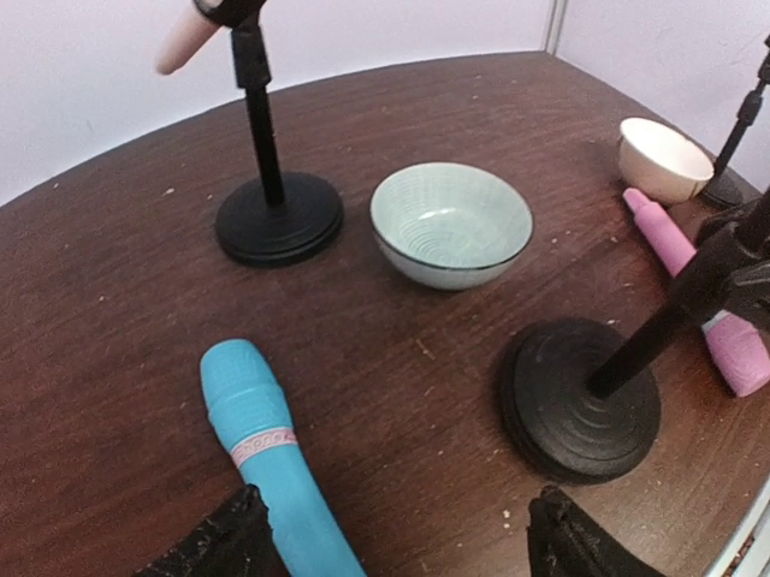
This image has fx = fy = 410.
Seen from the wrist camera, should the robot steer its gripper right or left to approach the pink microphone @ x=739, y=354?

right

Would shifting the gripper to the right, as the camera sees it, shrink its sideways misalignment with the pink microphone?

yes

